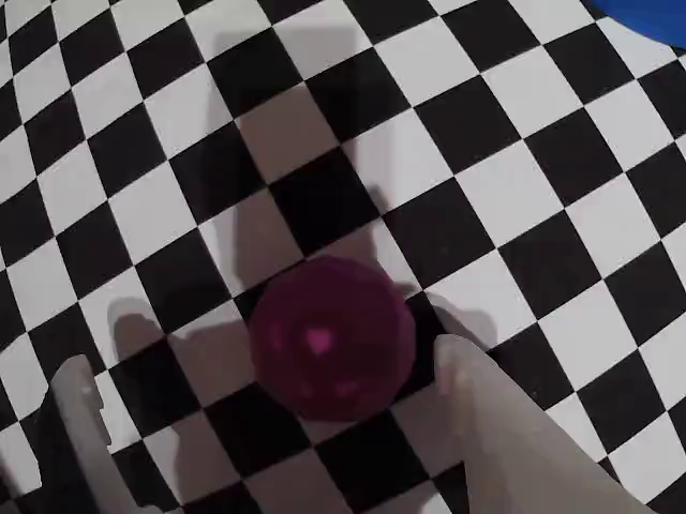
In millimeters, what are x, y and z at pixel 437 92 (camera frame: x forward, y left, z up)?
(144, -13, 40)

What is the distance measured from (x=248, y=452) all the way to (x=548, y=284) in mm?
83

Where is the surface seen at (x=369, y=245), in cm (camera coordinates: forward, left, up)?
(13.9, 0.4, 0.1)

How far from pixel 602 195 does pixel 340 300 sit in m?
0.073

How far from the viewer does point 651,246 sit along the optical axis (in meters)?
0.137

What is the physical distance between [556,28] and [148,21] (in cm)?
11.8

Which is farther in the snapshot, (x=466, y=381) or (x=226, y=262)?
(x=226, y=262)

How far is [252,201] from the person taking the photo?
0.141 m

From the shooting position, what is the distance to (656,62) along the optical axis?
0.144m

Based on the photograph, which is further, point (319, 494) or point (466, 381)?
point (319, 494)

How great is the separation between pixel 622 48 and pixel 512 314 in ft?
0.269

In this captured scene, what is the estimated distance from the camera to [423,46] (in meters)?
0.146

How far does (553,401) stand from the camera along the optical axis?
5.21 inches

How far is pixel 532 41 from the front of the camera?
14.5cm

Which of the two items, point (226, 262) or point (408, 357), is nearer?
point (408, 357)

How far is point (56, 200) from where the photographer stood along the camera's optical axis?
142 mm

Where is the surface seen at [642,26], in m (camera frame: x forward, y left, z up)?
(0.142, -0.074, 0.065)

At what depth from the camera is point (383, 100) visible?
14.4 centimetres

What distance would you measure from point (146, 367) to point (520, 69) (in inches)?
4.86

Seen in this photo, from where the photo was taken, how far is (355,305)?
11.1 cm

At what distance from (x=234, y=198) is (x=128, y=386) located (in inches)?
2.21
